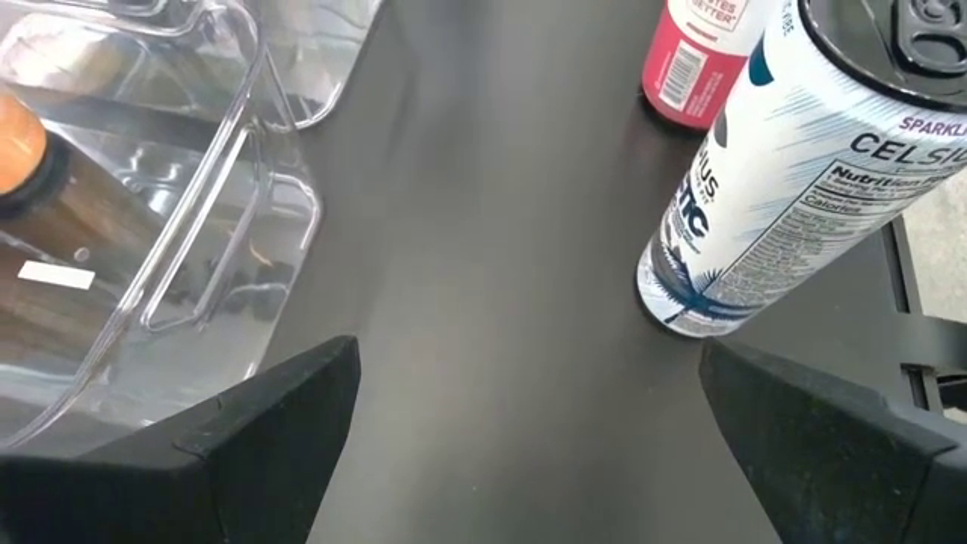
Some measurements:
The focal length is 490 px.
the pink can at 710,29 depth along approach from the jaw tips - 14.5 cm
the black-topped can at 837,136 along-axis offset from the fingertips - 1.4 cm
gripper lateral delta to the black-topped can at 837,136 - right by 6.7 cm
